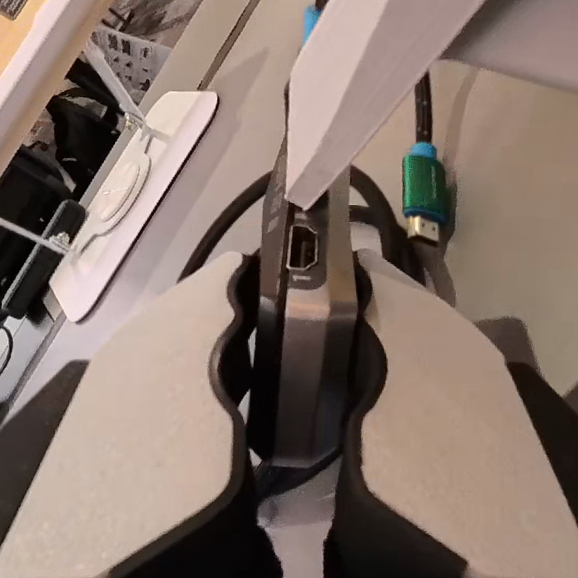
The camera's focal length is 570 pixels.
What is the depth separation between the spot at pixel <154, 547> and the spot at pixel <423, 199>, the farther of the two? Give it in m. 0.149 m
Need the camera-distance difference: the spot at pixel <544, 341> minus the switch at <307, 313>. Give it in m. 0.077 m
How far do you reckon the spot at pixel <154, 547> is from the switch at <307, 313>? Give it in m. 0.043 m
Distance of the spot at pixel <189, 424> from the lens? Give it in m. 0.082 m
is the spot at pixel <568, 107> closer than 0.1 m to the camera no
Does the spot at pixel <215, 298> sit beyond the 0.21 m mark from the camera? no
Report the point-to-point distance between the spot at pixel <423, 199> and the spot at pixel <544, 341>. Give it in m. 0.071 m
